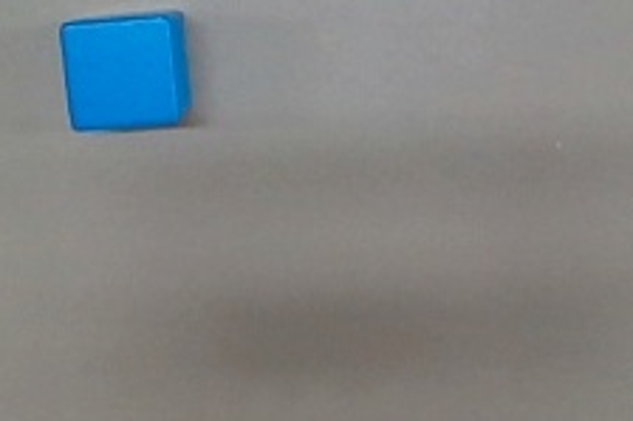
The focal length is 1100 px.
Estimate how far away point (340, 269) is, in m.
0.556
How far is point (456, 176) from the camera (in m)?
0.547
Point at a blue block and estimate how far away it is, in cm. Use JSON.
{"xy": [122, 60], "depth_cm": 48.9}
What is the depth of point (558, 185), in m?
0.547
